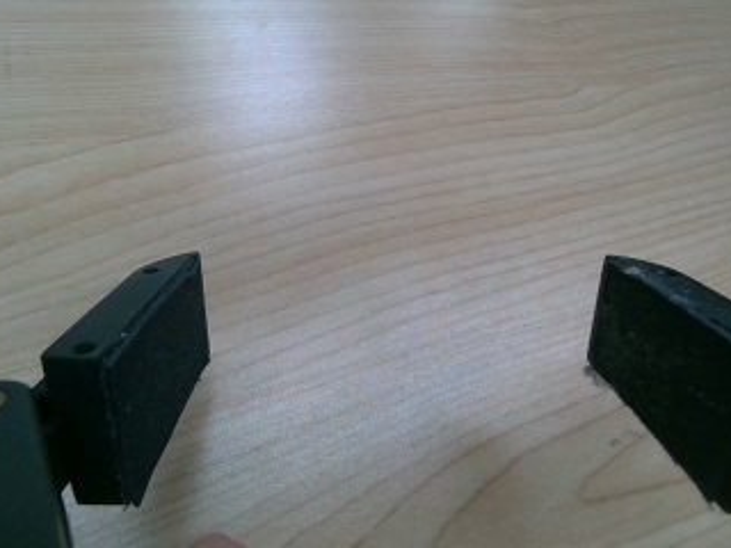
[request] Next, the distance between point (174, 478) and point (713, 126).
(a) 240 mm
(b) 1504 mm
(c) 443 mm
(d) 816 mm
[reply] a
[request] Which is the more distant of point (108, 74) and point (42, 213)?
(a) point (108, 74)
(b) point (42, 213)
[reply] a
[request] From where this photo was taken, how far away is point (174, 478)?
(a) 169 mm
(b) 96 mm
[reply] b
